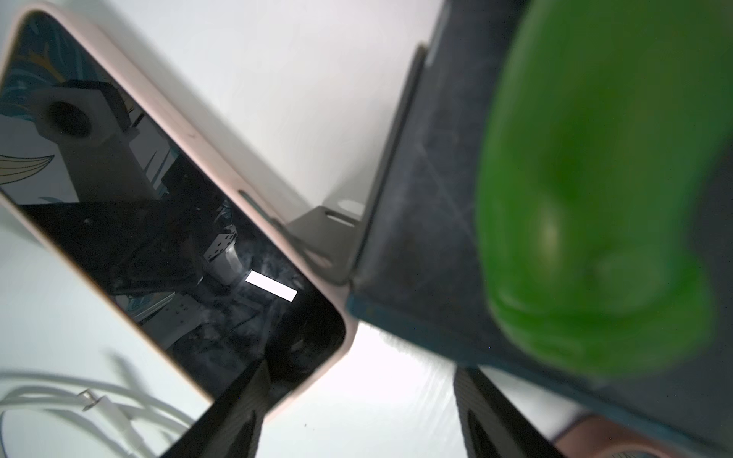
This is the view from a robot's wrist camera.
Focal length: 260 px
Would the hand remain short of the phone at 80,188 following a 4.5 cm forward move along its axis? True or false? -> false
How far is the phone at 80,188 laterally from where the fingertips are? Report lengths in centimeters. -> left by 10.9
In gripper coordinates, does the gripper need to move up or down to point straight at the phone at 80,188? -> up
